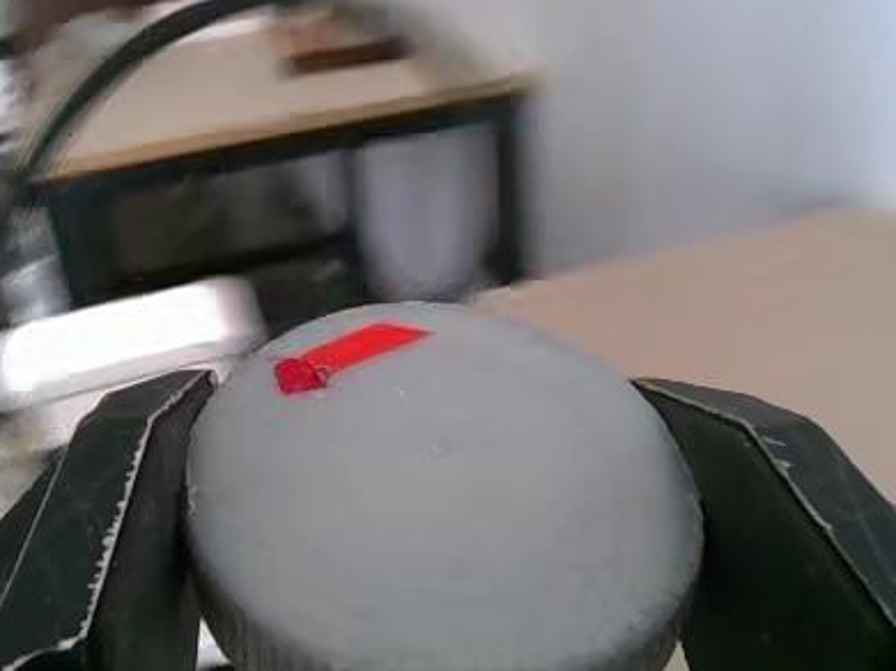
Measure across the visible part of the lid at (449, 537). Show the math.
Physical size ≈ 4.6 cm
Endpoints: (188, 447), (681, 617)
Size in pixels = √((681 - 188)² + (617 - 447)²) = 521 px
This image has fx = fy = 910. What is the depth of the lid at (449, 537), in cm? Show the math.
Distance = focal length · physical size / size in pixels = 910 · 4.6 / 521 = 8.0 cm
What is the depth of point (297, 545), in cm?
7.6
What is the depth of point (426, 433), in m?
0.086
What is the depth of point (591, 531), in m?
0.077
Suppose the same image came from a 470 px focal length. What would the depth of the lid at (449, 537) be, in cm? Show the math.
Distance = focal length · physical size / size in pixels = 470 · 4.6 / 521 = 4.1 cm
